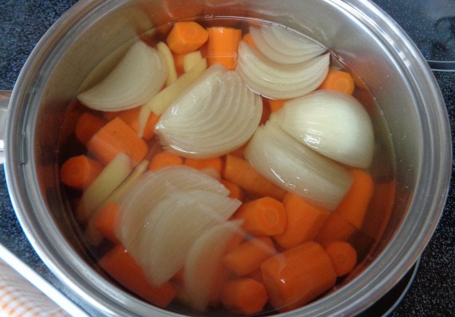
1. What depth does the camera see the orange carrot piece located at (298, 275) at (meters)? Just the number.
0.304
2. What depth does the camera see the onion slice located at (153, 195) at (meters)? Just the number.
0.321
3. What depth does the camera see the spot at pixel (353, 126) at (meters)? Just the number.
0.340
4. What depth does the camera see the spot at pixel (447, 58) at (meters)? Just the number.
0.364
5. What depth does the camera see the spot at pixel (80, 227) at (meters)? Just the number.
0.324
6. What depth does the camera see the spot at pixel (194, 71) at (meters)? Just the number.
0.360
